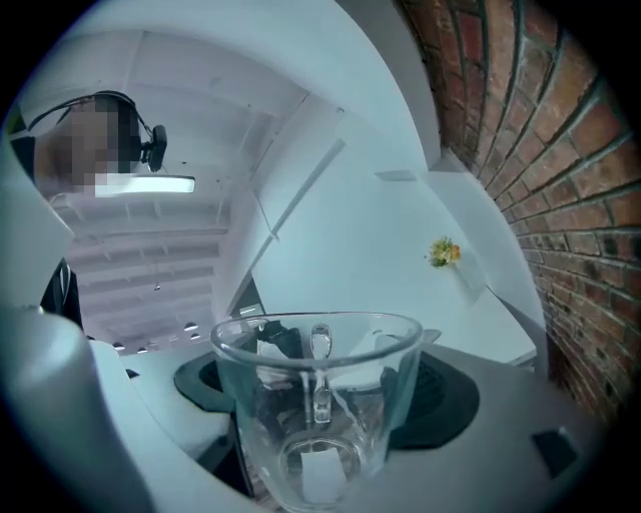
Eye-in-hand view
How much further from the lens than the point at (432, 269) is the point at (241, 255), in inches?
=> 65.1
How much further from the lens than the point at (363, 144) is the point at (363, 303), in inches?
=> 10.8
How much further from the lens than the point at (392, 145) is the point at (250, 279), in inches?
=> 74.8
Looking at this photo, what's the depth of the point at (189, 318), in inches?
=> 159.0
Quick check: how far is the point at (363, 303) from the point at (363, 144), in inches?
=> 43.2
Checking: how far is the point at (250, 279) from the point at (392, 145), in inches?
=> 107.7
